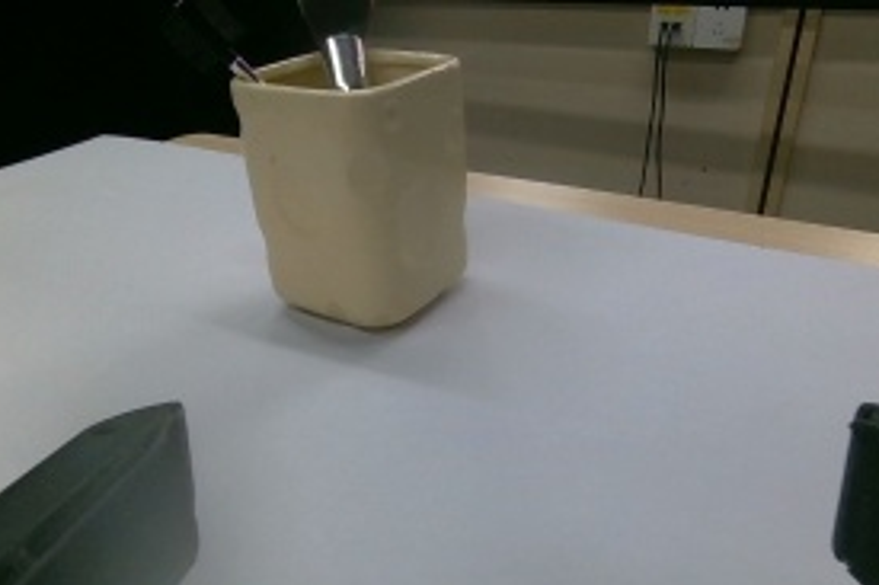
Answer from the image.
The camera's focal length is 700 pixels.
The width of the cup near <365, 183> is 9.4 centimeters.
